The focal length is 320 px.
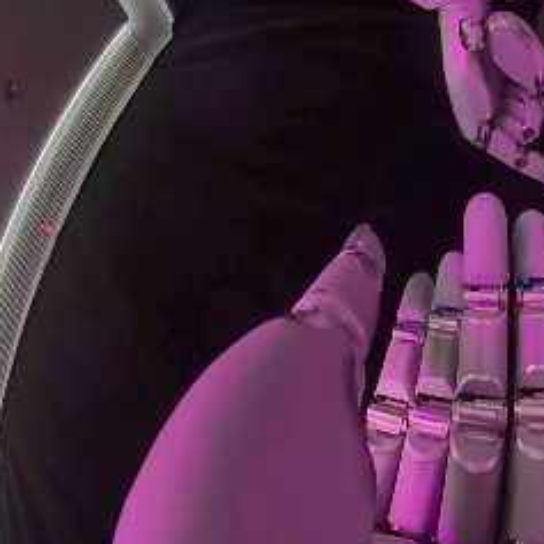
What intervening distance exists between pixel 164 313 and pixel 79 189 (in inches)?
29.31

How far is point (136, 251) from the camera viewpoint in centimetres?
87.8

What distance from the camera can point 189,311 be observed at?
73.5 cm

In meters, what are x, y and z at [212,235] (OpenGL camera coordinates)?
(-0.148, 0.074, -0.783)

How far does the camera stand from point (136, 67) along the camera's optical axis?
1.24 meters

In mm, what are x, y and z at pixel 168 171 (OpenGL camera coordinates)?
(-317, 252, -941)

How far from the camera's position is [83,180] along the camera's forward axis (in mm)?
1170

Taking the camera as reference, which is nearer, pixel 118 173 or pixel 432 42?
pixel 432 42

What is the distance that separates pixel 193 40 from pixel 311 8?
0.51 metres

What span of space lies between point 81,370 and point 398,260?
87.8 centimetres

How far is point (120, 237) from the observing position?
93.1cm

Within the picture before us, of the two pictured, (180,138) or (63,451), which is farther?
(180,138)

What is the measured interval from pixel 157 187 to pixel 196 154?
0.467 feet

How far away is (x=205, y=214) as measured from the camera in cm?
81.6

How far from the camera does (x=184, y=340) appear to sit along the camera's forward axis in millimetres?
713

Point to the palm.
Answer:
(460,418)

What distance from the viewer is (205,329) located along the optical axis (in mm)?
701

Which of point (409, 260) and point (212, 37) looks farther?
point (212, 37)
